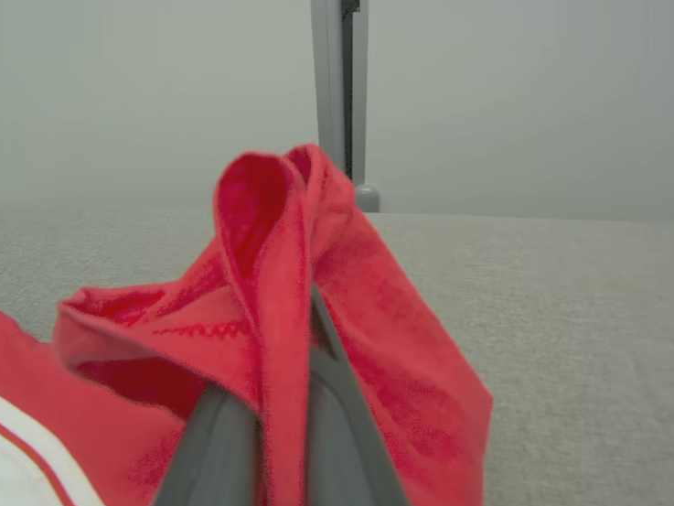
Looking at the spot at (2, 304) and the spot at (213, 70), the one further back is the spot at (213, 70).
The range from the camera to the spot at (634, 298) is 272 mm.
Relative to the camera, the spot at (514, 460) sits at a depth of 187 mm.
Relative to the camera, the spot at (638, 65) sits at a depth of 516 mm.
